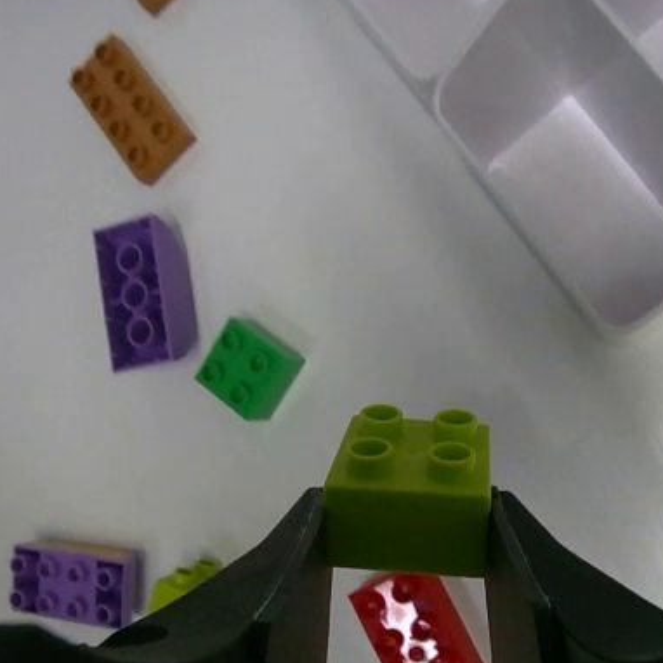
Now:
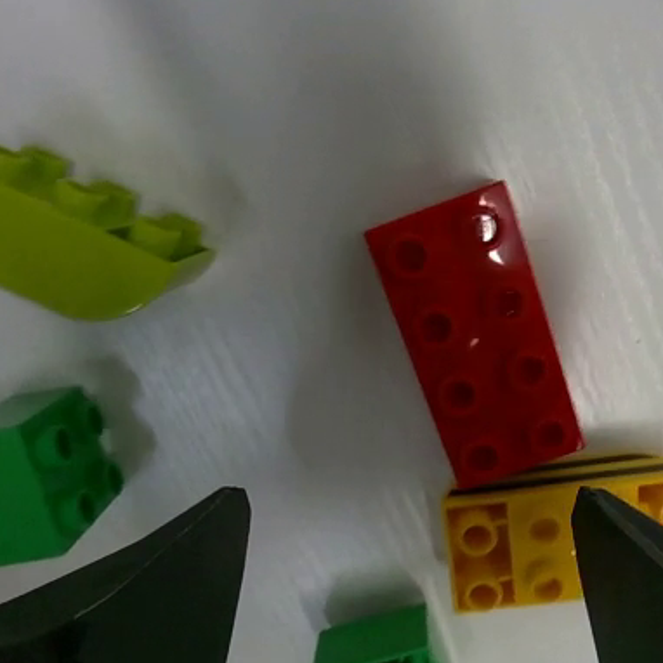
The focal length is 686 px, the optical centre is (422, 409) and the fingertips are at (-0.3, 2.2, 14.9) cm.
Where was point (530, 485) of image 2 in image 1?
out of view
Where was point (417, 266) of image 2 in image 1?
[378, 608]
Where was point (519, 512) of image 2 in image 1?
out of view
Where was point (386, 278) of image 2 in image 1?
[362, 617]
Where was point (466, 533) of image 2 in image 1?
out of view
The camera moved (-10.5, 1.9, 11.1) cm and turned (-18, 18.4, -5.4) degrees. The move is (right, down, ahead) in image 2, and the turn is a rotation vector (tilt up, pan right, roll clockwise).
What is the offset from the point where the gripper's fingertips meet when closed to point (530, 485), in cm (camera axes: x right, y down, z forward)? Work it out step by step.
Match in image 1: out of view, so can't triangulate
Depth ≈ 16.7 cm
Right of the camera = (x − centre x) × depth / focal length = (530 − 422) × 16.7 / 686 = 2.6 cm
Down from the camera = (y − centre y) × depth / focal length = (485 − 409) × 16.7 / 686 = 1.9 cm
Offset = (right, down, depth) − fingertips = (2.6, 1.9, 16.7) − (-0.3, 2.2, 14.9) = (2.9, -0.3, 1.8) cm
Between the fingers? maybe
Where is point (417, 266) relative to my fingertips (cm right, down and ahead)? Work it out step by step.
Match in image 1: (378, 608)
Lens distortion: small
Corrected for the turn = (378, 608) rotated by (18, -18.4, 5.4) degrees = (140, 376)
Parallax in x = 140 − 417 = -277 px
Pixels from centre = 140 − 422 = -282 px
Depth = (focal length × move right − pixels from centre × move ahead) / parallax = (686 × (-10.5) − (-282) × 11.1) / (-277) = (-7203 − (-3130.2)) / (-277) = -4072.8 / (-277) = 14.7 cm
Right of the camera = (x − centre x) × depth / focal length = (417 − 422) × 14.7 / 686 = -0.1 cm
Down from the camera = (y − centre y) × depth / focal length = (266 − 409) × 14.7 / 686 = -3.1 cm
Offset = (right, down, depth) − fingertips = (-0.1, -3.1, 14.7) − (-0.3, 2.2, 14.9) = (0.2, -5.3, -0.2) cm
Between the fingers? no
